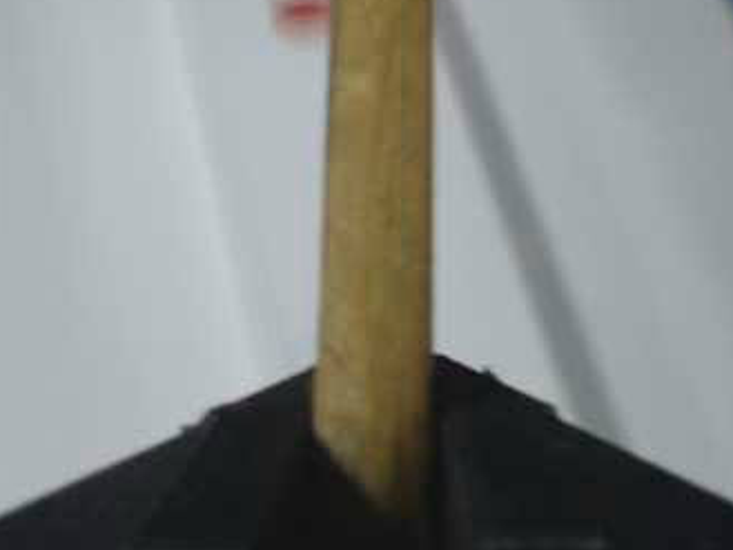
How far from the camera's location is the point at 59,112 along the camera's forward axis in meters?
0.361

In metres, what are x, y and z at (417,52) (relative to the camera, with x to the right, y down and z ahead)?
(0.005, -0.021, 0.137)

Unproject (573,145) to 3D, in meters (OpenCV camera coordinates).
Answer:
(0.051, -0.032, 0.356)

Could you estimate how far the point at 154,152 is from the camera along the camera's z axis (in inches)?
14.00

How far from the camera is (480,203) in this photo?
0.323m

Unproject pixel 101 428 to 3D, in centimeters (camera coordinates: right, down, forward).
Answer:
(-5.8, 3.4, 31.8)

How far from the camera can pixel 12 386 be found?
32.3 cm

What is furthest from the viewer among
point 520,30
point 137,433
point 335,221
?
point 520,30

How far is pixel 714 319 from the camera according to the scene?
1.087 ft

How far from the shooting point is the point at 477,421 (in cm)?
11.7

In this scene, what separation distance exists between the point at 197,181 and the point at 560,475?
0.848ft

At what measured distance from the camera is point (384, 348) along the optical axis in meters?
0.127

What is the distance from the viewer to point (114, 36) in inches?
14.68

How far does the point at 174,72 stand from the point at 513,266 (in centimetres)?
10.7

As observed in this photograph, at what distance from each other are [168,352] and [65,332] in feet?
0.079

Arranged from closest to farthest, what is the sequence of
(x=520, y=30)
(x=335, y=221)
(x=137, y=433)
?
(x=335, y=221), (x=137, y=433), (x=520, y=30)

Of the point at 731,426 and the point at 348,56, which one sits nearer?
the point at 348,56

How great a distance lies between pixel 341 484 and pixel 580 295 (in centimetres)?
21.8

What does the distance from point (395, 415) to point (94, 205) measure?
23.3 centimetres

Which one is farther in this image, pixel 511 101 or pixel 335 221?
pixel 511 101

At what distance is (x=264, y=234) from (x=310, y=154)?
23mm

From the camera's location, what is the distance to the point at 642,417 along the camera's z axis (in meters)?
0.319

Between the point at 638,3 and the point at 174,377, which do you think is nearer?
the point at 174,377
